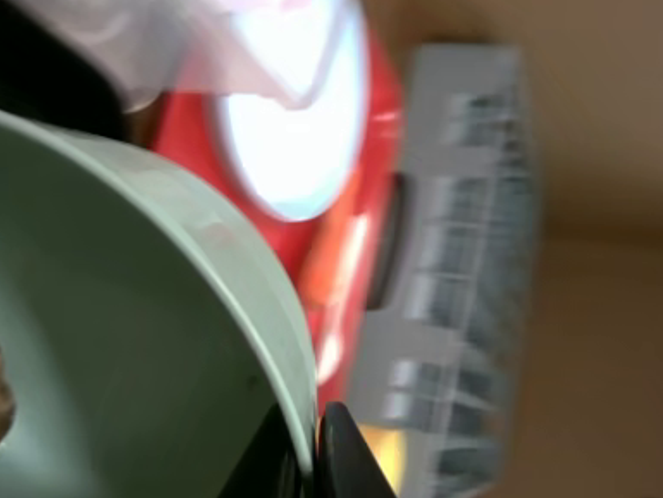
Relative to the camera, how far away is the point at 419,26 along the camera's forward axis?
1.988 feet

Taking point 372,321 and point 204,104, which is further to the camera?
point 372,321

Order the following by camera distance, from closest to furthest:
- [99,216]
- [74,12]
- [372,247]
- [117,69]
[99,216]
[74,12]
[117,69]
[372,247]

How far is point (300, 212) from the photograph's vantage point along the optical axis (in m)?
0.392

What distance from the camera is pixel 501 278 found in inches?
34.88

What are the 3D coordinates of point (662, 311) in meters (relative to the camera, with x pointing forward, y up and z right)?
(1.048, -0.113, 0.608)

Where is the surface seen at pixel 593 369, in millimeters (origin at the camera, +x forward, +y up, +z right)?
(1060, -224, 486)

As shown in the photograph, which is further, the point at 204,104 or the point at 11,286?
the point at 204,104

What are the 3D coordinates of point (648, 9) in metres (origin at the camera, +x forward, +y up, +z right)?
(0.544, 0.234, 0.309)

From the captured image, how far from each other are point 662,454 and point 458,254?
723 millimetres

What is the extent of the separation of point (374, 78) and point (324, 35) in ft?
0.988

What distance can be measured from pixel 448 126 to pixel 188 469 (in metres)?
0.500

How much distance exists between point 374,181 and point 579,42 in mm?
292

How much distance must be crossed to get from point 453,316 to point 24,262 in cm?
43.8

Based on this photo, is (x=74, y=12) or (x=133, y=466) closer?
(x=133, y=466)

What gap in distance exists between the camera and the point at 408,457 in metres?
0.500

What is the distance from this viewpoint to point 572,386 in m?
1.063

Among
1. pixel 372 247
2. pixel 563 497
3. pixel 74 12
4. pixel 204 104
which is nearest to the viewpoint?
pixel 74 12

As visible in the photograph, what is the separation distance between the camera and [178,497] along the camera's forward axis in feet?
0.447

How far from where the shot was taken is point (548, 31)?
0.606m

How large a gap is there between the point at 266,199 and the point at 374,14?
0.792 ft

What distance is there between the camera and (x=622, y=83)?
0.662 m

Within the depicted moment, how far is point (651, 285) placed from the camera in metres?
1.064
